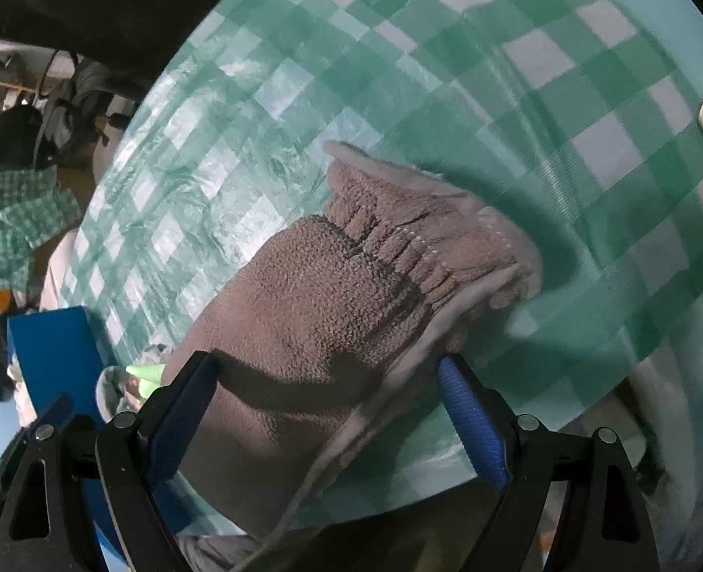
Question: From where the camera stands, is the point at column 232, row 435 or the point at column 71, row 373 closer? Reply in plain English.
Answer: Between the point at column 232, row 435 and the point at column 71, row 373, the one that comes first in depth is the point at column 232, row 435.

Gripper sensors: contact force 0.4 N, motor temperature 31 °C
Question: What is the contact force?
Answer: It's 0.4 N.

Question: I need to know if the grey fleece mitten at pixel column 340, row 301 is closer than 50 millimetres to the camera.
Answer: No

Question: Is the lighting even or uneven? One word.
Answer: Uneven

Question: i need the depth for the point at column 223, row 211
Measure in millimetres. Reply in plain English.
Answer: The camera is separated from the point at column 223, row 211 by 189 millimetres.

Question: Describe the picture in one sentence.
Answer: A fuzzy grey-brown mitten-like item lies on a green and white checkered tablecloth, between two black gripper fingers with blue pads.

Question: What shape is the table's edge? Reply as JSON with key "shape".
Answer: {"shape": "curved"}

